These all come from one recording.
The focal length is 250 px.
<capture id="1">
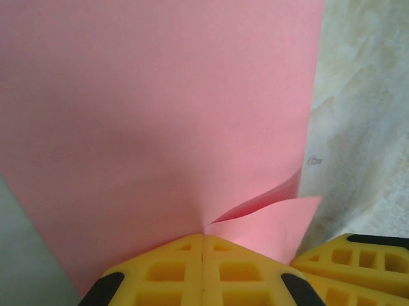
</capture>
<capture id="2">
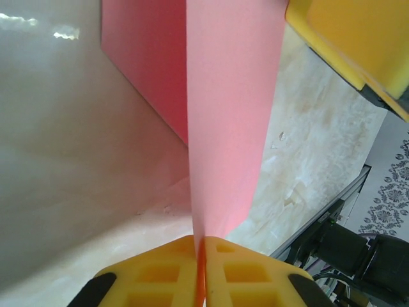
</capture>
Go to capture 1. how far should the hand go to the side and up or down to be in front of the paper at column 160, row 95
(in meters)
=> left: 0.010 metres and up: 0.058 metres
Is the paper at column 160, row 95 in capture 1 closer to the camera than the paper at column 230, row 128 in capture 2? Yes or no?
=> yes
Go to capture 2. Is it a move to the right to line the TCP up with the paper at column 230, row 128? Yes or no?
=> yes
